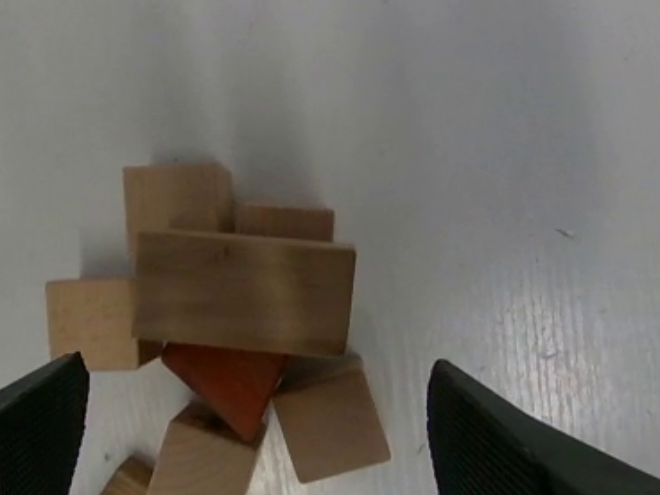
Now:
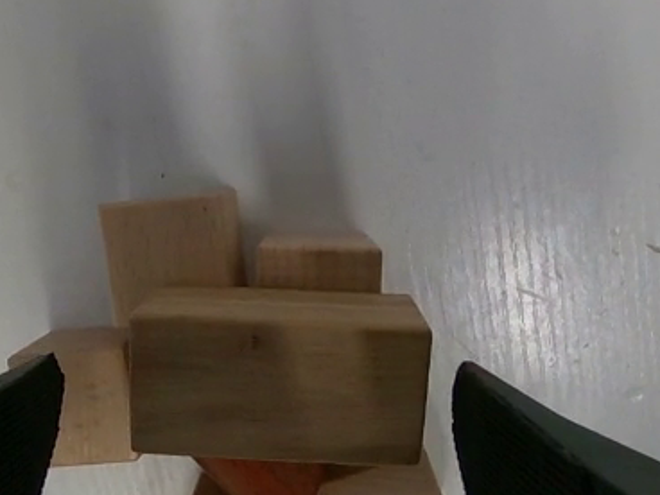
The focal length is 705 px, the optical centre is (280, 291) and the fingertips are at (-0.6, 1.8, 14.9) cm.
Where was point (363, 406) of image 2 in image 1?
[304, 306]
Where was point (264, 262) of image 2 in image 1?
[244, 216]
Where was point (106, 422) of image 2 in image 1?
[115, 333]
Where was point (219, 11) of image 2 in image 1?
[225, 36]
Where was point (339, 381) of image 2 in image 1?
[287, 286]
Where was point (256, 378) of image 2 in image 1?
[225, 282]
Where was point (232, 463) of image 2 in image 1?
[206, 360]
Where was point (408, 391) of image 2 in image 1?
[337, 296]
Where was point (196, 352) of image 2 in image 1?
[183, 259]
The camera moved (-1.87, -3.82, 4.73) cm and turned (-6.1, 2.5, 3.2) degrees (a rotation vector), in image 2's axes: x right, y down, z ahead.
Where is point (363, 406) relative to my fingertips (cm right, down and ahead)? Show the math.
Match in image 1: (304, 306)
Lens distortion: small
Without the rotation = (304, 306) rotated by (6.1, -2.5, -3.2) degrees = (272, 230)
Parallax in y = 230 - 406 = -176 px
Pixels from centre = 230 - 291 = -61 px
Depth = (focal length × move down - pixels from centre × move ahead) / parallax = (705 × (-3.82) - (-61) × 4.73) / (-176) = (-2693.1 - (-288.53)) / (-176) = -2404.57 / (-176) = 13.7 cm
Right of the camera = (x - centre x) × depth / focal length = (363 - 280) × 13.7 / 705 = 1.6 cm
Down from the camera = (y - centre y) × depth / focal length = (406 - 291) × 13.7 / 705 = 2.2 cm
Offset = (right, down, depth) - fingertips = (1.6, 2.2, 13.7) - (-0.6, 1.8, 14.9) = (2.2, 0.4, -1.2) cm
Between the fingers? maybe
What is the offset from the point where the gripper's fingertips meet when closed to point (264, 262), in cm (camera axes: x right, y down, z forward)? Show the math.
Match in image 1: (244, 216)
Lens distortion: small
Without the rotation = (244, 216) rotated by (6.1, -2.5, -3.2) degrees = (206, 142)
Parallax in y = 142 - 262 = -120 px
Pixels from centre = 142 - 291 = -149 px
Depth = (focal length × move down - pixels from centre × move ahead) / parallax = (705 × (-3.82) - (-149) × 4.73) / (-120) = (-2693.1 - (-704.77)) / (-120) = -1988.33 / (-120) = 16.6 cm
Right of the camera = (x - centre x) × depth / focal length = (264 - 280) × 16.6 / 705 = -0.4 cm
Down from the camera = (y - centre y) × depth / focal length = (262 - 291) × 16.6 / 705 = -0.7 cm
Offset = (right, down, depth) - fingertips = (-0.4, -0.7, 16.6) - (-0.6, 1.8, 14.9) = (0.2, -2.5, 1.7) cm
Between the fingers? no
